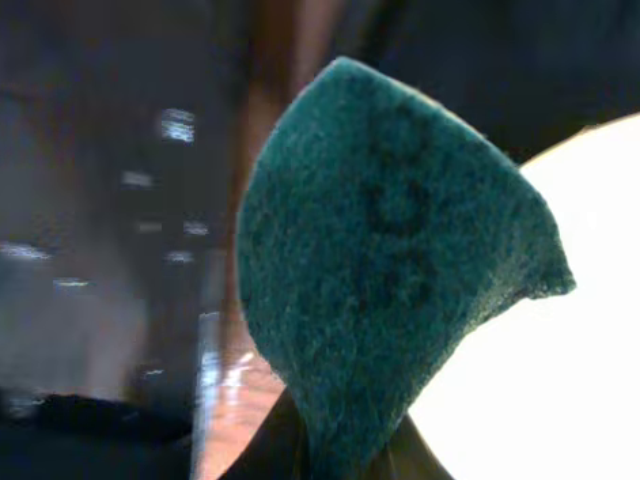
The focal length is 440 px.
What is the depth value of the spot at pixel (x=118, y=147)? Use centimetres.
around 15.2 centimetres
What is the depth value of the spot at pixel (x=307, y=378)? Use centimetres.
around 7.4 centimetres
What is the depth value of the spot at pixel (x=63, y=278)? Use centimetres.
around 16.5 centimetres
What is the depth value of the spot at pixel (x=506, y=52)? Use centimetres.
around 13.5 centimetres
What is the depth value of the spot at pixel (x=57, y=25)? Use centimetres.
around 14.3 centimetres
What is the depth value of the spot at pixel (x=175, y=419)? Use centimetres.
around 17.8 centimetres
